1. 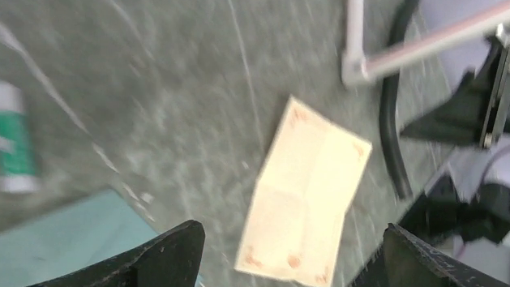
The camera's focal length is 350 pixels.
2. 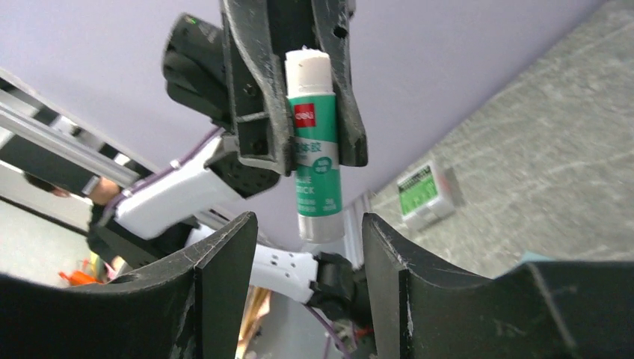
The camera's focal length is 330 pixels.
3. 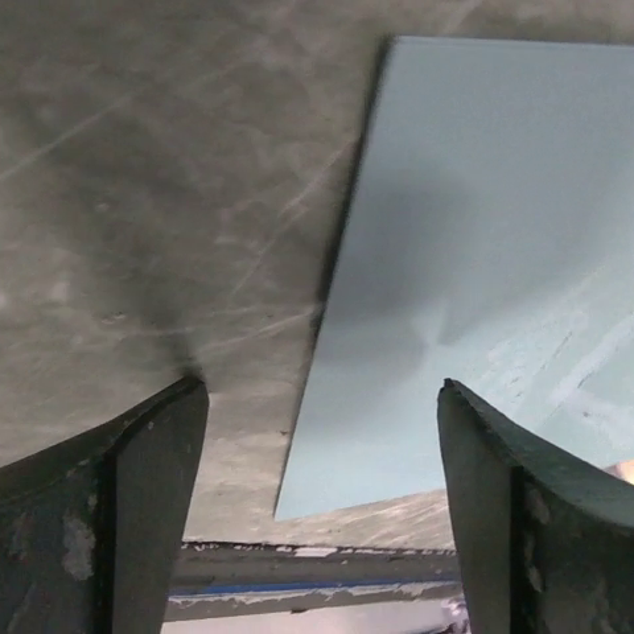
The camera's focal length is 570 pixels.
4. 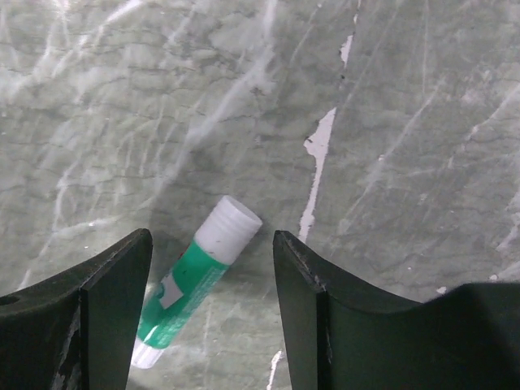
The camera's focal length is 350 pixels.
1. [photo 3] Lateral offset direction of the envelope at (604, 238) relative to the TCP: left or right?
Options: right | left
right
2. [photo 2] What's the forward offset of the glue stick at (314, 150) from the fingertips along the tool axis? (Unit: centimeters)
0.7 cm.
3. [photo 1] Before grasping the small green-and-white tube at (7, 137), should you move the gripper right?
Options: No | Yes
No
